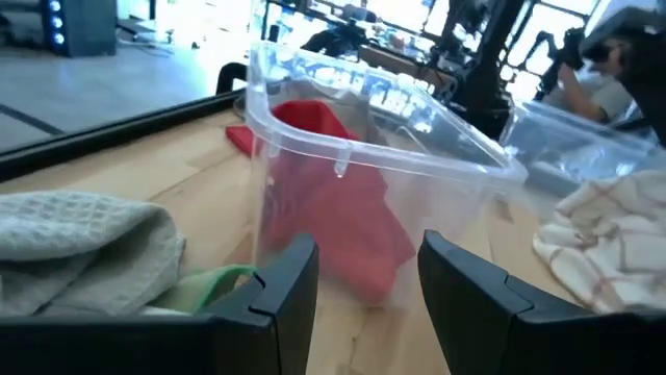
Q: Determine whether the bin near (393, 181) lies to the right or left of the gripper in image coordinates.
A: right
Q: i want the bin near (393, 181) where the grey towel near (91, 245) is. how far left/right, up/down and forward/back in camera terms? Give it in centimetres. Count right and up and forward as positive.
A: [-16.1, -3.3, -3.4]
